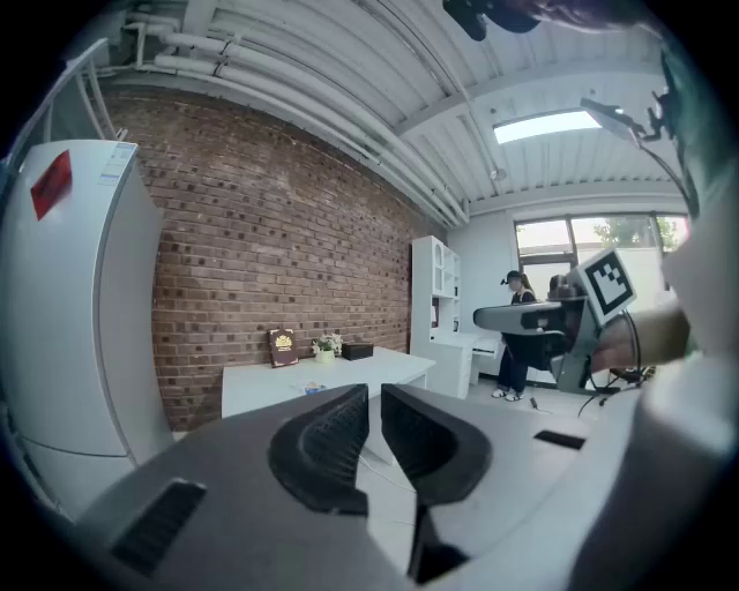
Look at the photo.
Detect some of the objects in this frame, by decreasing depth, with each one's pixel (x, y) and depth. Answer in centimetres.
- white cabinet: [435, 336], 195.4 cm
- black box: [352, 351], 115.3 cm
- white flower pot: [323, 357], 106.9 cm
- brown book: [283, 348], 96.4 cm

